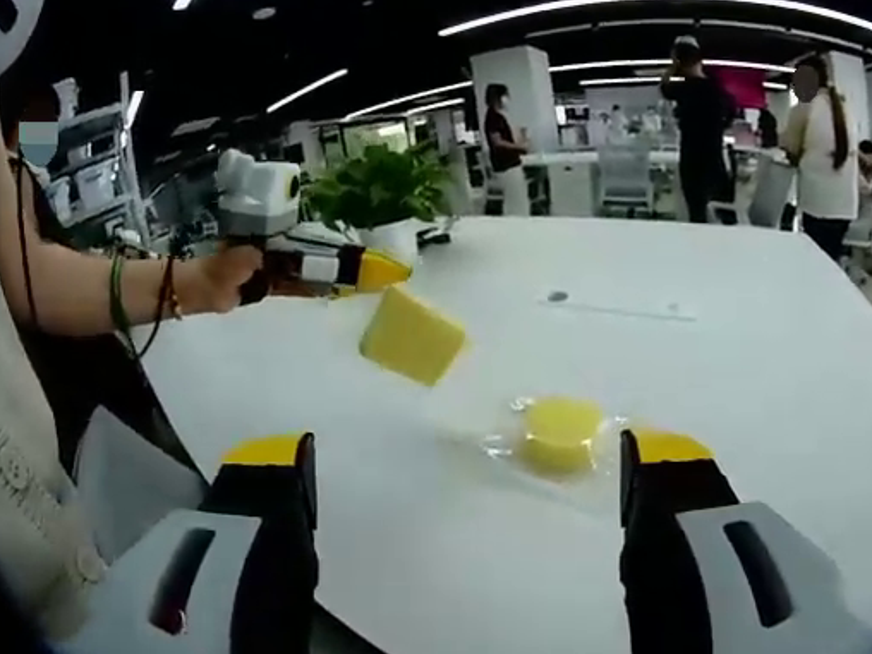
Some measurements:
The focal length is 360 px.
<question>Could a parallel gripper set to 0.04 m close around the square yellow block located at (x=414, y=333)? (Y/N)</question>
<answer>N</answer>
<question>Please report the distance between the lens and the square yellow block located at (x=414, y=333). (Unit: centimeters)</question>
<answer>about 32 cm</answer>
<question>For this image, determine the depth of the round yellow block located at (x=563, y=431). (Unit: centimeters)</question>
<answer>about 31 cm</answer>
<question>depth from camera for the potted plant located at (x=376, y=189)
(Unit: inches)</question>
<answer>about 29 in</answer>
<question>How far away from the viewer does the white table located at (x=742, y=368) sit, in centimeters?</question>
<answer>about 37 cm</answer>
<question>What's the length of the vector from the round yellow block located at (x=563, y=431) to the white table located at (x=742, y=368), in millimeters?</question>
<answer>about 281 mm</answer>
